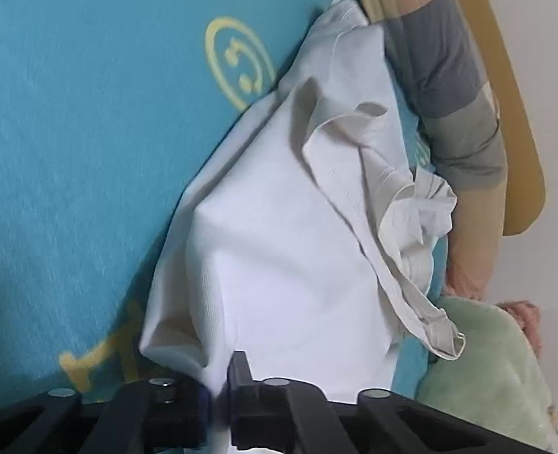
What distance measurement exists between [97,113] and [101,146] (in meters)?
0.016

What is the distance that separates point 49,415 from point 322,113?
0.217m

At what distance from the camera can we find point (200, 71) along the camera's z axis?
0.248 m

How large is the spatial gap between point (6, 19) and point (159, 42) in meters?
0.088

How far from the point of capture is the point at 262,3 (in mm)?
331

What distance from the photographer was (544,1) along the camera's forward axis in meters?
0.826

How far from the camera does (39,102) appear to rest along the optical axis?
161 mm

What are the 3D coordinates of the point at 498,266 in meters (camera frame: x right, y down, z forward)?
(0.652, 0.107, 1.238)

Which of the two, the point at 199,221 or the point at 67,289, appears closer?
the point at 67,289

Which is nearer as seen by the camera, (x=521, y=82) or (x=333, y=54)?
(x=333, y=54)

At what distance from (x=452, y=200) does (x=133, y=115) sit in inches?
15.01

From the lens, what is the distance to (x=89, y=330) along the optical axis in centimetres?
16.1

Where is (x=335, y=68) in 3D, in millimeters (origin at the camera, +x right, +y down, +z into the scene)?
(42, -112, 312)

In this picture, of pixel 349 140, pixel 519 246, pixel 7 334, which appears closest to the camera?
pixel 7 334

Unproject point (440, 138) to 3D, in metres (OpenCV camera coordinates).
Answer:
(0.247, -0.134, 0.657)

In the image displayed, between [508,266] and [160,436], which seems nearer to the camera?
[160,436]

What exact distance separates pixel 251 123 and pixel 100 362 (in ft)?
0.519

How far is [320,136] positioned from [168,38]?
3.96 inches

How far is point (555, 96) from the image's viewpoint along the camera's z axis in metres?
0.934

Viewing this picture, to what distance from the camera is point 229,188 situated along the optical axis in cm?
20.3

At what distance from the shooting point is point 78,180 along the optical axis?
17.0 centimetres

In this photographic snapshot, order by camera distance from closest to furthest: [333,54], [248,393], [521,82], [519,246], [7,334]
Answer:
[248,393] < [7,334] < [333,54] < [521,82] < [519,246]

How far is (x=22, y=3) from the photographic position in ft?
0.529
